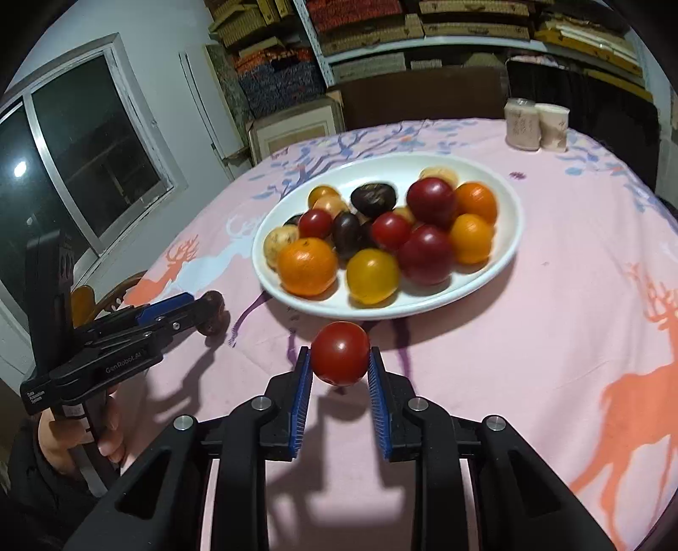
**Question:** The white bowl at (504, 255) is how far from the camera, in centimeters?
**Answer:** 14.8 centimeters.

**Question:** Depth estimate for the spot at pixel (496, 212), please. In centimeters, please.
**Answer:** 17.9 centimeters.

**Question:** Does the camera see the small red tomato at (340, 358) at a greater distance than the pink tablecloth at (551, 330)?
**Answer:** No.

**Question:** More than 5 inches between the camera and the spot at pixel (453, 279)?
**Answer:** Yes.

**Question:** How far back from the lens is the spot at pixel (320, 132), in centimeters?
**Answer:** 122.9 centimeters.

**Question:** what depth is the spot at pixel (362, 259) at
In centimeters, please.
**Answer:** 17.2 centimeters.

